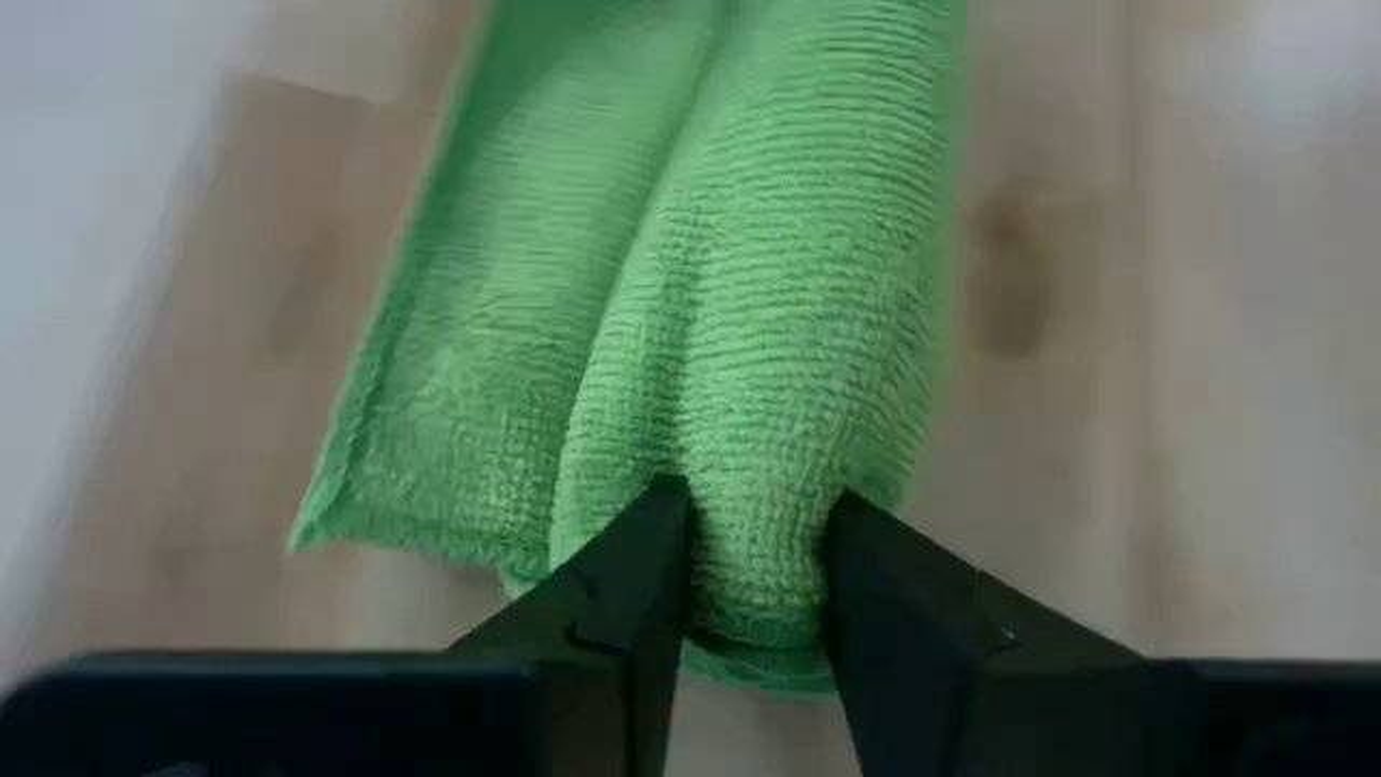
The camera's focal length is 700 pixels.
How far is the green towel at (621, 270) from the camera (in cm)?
10.4
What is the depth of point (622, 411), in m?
0.097
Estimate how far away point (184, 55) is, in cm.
10.5
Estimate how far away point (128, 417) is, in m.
0.094
